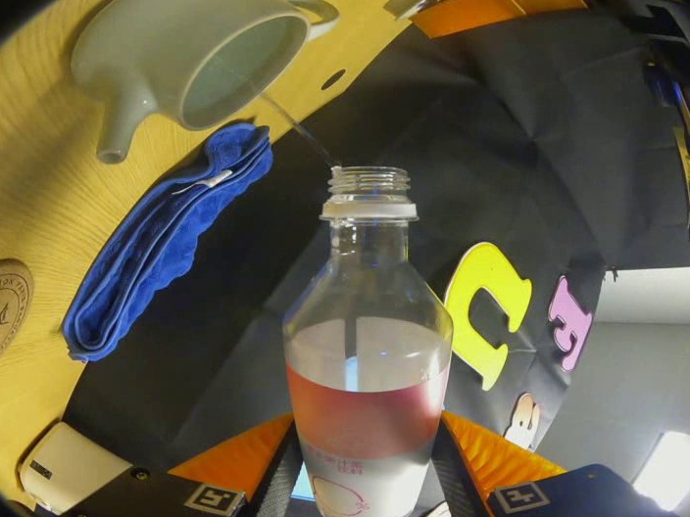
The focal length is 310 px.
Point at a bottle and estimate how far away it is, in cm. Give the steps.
Position in the image: (366, 331)
Opposite edges: (284, 348), (450, 348)
Size in the image = 450 − 284 = 166 px
Real size ≈ 5.1 cm
Depth = focal length × real size ÷ size in the image = 310 × 5.1 ÷ 166 = 9.5 cm
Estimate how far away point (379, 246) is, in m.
0.095
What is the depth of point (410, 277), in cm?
9.9
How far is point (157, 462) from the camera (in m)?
0.339
